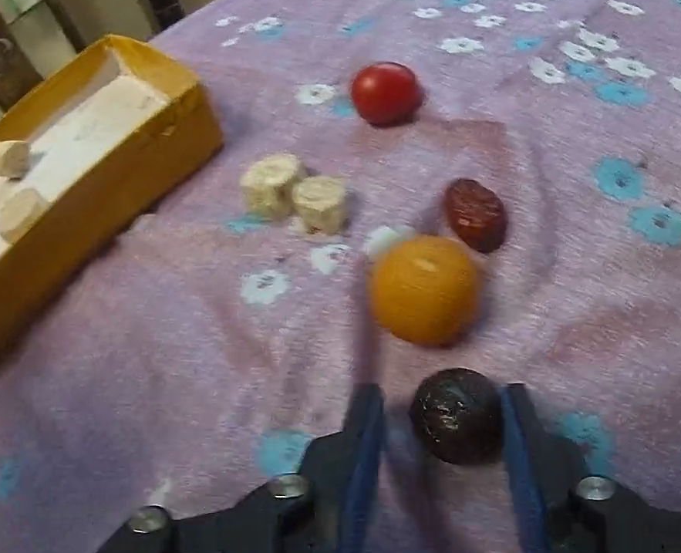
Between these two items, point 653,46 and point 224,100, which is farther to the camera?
point 224,100

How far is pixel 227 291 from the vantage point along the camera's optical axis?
182mm

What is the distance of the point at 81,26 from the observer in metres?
1.565

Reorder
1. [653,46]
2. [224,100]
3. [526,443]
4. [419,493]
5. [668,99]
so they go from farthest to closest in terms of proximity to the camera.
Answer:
[224,100], [653,46], [668,99], [419,493], [526,443]

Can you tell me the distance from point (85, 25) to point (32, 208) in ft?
6.334

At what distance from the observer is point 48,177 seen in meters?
0.307

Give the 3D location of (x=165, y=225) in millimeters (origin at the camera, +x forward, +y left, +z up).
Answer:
(220, 86, 24)

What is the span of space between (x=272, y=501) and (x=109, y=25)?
2.275 m

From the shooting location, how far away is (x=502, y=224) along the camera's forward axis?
150 millimetres

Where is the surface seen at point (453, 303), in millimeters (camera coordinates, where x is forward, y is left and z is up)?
(127, -31, -7)

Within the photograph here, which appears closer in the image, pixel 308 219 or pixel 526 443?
pixel 526 443

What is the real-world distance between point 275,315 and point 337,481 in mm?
89

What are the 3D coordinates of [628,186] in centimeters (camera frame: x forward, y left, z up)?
(15.5, -10.8, 3.5)

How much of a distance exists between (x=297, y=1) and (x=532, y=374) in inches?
15.19

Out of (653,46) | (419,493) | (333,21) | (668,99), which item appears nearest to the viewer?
(419,493)

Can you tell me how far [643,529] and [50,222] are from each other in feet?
0.818

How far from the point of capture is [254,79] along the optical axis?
11.58 inches

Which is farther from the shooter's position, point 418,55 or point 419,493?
point 418,55

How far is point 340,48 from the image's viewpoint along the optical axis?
289 mm

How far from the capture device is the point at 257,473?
0.438ft

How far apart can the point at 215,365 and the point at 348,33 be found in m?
0.247

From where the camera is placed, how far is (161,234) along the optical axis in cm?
21.7

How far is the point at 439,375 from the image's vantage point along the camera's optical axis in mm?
119
